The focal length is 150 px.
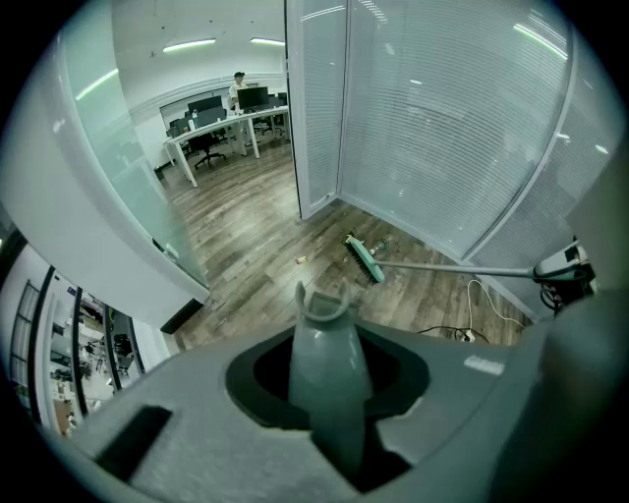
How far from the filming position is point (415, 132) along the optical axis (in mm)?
655

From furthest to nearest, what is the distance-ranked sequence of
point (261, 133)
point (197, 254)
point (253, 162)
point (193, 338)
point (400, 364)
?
point (261, 133)
point (253, 162)
point (197, 254)
point (193, 338)
point (400, 364)

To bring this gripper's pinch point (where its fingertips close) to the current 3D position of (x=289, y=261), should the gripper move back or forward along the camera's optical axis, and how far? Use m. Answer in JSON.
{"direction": "forward", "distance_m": 0.852}

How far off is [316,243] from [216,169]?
8.257 feet

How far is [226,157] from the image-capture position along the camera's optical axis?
8.332 ft

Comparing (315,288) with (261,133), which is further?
(261,133)

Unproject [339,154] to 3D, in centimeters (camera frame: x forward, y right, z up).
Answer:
(109.2, 17.1, 77.9)

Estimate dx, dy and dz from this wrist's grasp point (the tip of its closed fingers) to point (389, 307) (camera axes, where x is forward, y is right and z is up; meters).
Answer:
(0.657, 0.395, -0.276)

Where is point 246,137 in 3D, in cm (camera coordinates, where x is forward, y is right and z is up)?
(308.1, -188.4, 292.6)

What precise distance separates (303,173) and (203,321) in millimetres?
1122

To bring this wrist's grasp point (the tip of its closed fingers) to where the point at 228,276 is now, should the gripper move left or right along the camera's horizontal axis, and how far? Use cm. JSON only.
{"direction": "left", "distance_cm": 61.0}

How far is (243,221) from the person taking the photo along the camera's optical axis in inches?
48.15

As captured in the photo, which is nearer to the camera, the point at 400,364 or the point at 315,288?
the point at 400,364

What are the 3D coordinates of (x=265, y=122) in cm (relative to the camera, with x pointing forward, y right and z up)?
(331.5, -150.3, 362.0)

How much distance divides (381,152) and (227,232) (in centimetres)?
135.8

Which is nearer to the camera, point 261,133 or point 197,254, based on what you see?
point 197,254

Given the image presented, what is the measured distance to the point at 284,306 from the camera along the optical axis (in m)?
0.79

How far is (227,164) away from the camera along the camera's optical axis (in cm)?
223.2

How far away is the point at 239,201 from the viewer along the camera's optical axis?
142.5 cm

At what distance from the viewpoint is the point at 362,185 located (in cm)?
118.2

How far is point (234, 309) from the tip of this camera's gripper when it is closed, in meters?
0.87

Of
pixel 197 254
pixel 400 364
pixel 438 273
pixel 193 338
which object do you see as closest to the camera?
pixel 400 364

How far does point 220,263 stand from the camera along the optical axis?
0.95 meters

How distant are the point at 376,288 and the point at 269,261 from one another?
70.3cm

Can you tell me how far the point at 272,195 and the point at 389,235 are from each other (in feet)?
3.89

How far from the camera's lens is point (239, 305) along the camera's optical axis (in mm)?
780

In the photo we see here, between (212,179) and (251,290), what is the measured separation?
81.99 inches
